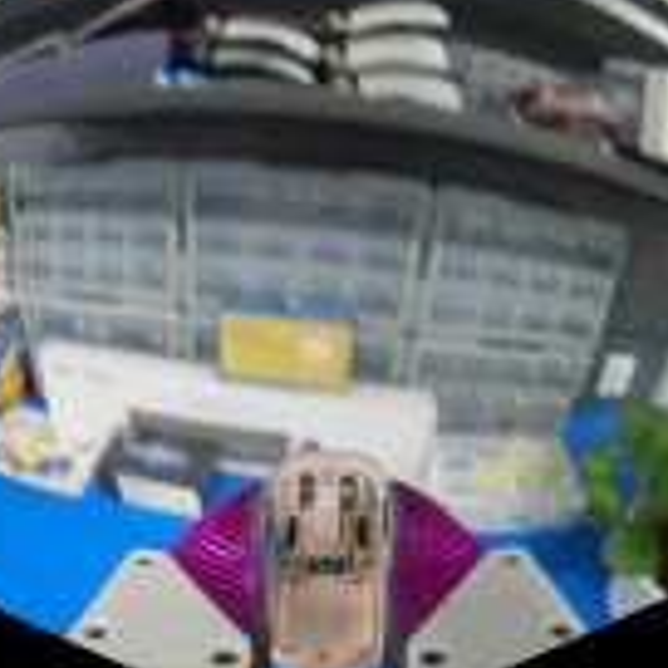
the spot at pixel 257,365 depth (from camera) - 49cm
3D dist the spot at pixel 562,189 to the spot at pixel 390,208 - 35cm
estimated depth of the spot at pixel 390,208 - 47cm
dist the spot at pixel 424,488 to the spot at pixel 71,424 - 51cm
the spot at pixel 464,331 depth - 54cm
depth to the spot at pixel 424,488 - 53cm
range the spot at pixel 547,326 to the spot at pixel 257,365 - 38cm
